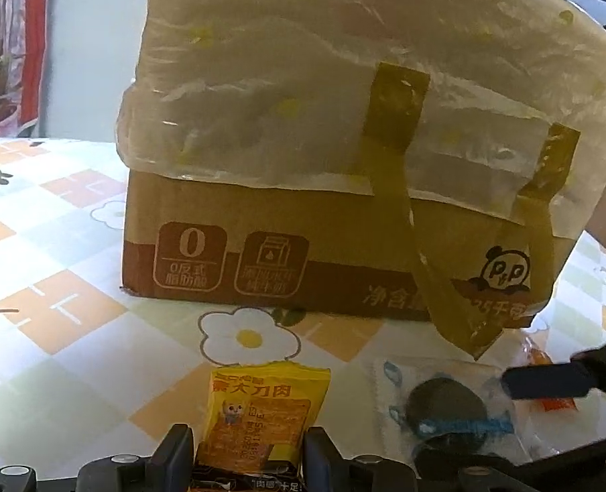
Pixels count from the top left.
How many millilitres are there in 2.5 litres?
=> 2,500 millilitres
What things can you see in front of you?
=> I can see a cardboard box partly covered by a plastic sheet or bag, a small yellow packet, a clear wrapper with a dark round item inside, and a patterned tablecloth.
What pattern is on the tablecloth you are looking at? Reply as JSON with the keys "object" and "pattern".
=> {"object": "tablecloth", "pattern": "checks with flowers"}
Along the viewing direction, how far away is the yellow snack packet at (265, 415)?
=> About 14.6 centimeters.
Can you tell how far the cardboard box at (322, 261) is from the camera?
=> About 27.9 centimeters.
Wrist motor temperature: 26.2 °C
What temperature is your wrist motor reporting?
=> My wrist motor is reporting 26.2 °C.
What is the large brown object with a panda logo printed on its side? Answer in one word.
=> Box
